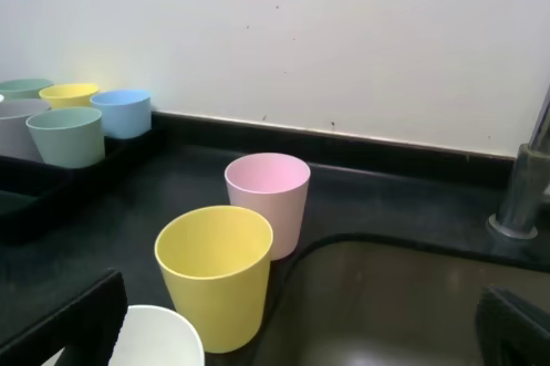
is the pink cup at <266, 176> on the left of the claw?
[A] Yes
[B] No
[A] Yes
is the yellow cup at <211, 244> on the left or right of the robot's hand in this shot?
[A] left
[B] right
[A] left
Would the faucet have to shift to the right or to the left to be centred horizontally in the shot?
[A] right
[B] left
[B] left
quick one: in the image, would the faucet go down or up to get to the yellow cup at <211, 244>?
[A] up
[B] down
[B] down
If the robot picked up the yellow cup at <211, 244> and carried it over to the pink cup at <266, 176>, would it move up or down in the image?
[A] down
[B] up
[B] up
